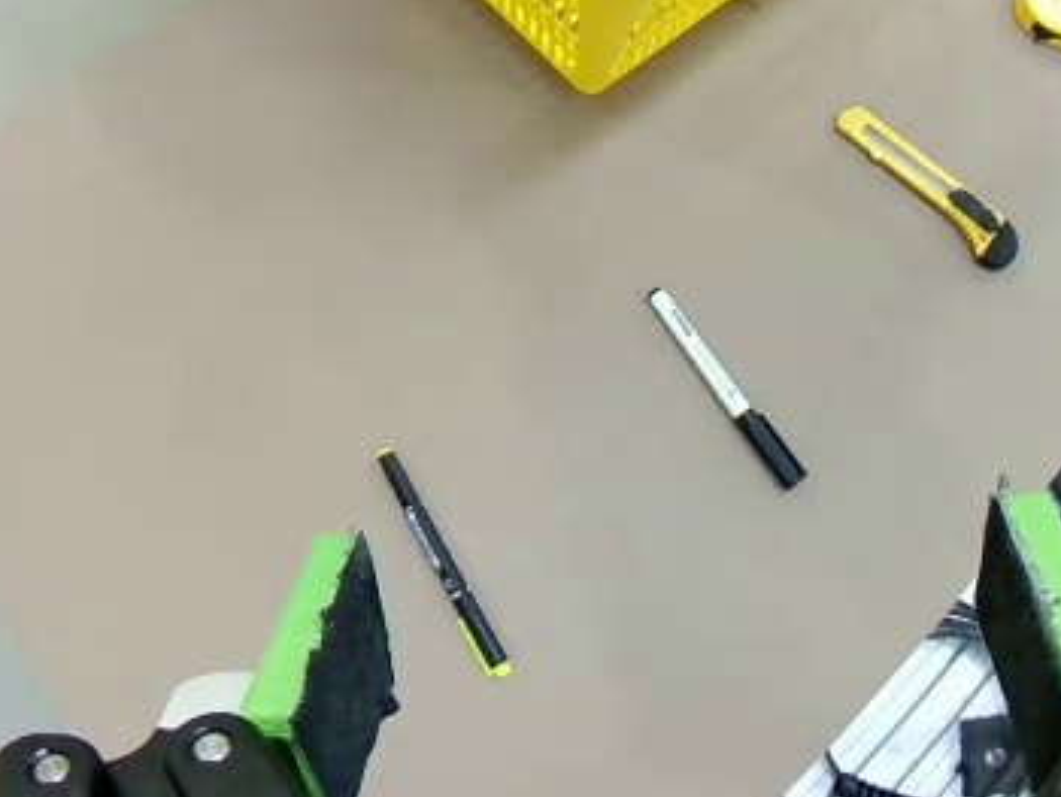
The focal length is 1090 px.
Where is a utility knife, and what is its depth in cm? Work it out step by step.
Position in the image: (932, 183)
Edges: (849, 106), (1012, 260)
Apparent span = sqrt((1012 - 849)^2 + (260 - 106)^2) = 224 px
Actual span: about 14.8 cm
Distance from the camera = focal length * actual span / apparent span = 1090 * 14.8 / 224 = 72.0 cm
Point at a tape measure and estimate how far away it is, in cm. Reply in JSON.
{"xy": [1050, 4], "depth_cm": 76.2}
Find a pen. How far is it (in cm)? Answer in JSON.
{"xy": [441, 562], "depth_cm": 55.2}
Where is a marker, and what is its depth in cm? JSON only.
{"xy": [726, 389], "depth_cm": 61.4}
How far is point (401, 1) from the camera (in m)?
0.692
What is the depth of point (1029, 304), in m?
0.681
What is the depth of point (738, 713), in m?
0.549
